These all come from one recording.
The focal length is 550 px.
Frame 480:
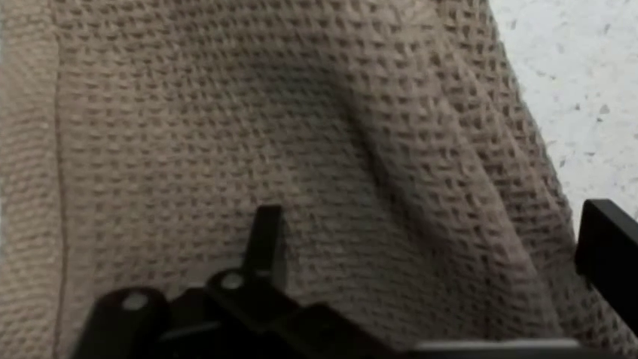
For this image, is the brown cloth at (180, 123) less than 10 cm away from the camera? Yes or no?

No

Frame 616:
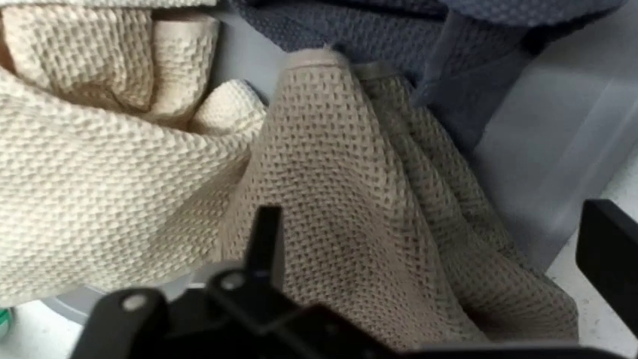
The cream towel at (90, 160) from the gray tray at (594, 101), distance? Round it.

Approx. 23 cm

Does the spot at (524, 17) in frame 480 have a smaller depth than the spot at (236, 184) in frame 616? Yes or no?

Yes

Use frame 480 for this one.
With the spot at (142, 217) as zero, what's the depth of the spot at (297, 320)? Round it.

Approx. -6 cm

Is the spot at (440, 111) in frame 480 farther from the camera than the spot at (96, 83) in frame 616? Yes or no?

No

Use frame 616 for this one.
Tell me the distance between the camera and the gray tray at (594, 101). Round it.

Approx. 26 cm

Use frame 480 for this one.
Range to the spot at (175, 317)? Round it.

Approx. 11 cm

